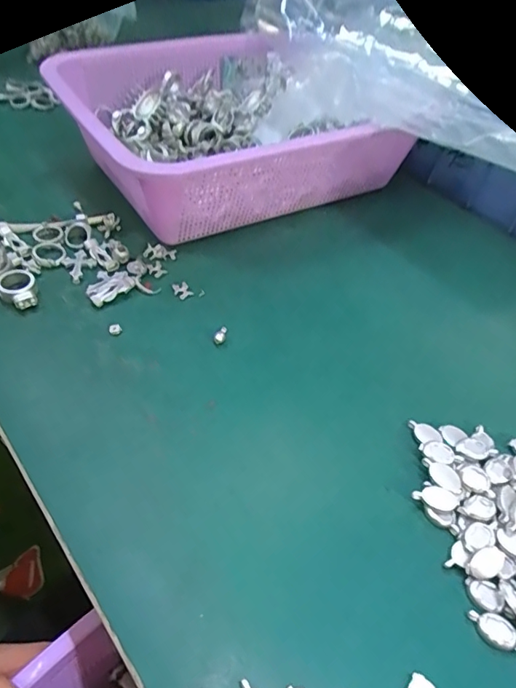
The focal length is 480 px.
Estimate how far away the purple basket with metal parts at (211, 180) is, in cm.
43.0
